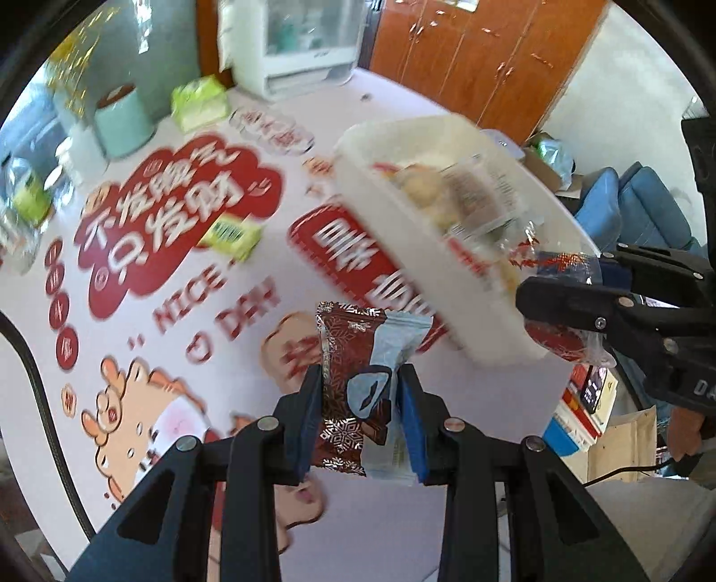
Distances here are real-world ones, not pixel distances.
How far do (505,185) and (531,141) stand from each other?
1634mm

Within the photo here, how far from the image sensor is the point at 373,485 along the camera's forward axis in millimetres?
215

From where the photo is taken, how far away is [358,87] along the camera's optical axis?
1.673 ft

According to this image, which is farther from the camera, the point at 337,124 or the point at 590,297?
the point at 337,124

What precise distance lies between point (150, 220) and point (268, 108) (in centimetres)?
32.2

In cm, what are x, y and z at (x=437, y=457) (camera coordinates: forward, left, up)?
(6.7, -2.3, -4.3)

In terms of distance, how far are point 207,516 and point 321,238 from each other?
0.293m

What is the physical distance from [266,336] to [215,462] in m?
0.200

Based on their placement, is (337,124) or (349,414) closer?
(349,414)

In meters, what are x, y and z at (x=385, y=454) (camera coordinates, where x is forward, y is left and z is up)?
(0.102, -0.012, -0.062)

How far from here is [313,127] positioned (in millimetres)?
407

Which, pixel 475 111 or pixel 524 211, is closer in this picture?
pixel 524 211

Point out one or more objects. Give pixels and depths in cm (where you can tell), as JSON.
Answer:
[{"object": "brown-and-blue snack packet", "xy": [361, 385], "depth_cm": 10.3}, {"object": "cabinets", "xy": [470, 57]}]

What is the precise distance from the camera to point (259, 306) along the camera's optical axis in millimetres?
268

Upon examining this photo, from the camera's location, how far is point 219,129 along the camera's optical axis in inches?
15.01

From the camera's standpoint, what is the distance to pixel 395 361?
107 mm

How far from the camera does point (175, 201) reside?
0.306 meters

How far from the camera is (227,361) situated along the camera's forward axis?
0.240m
